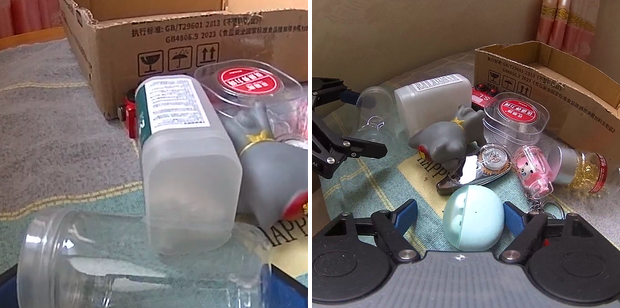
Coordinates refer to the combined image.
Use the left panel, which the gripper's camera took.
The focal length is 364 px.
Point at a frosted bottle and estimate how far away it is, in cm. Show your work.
Pixel: (185, 157)
Opposite edges: (142, 167), (238, 158)
Apparent size = √((238 - 142)² + (167 - 158)²) = 96 px
True size ≈ 4.1 cm
Depth = focal length × true size / apparent size = 364 × 4.1 / 96 = 15.5 cm
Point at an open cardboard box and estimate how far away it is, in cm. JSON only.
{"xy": [199, 21], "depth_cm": 25.0}
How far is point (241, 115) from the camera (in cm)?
20.4
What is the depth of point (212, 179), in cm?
15.5
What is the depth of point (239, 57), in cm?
28.2
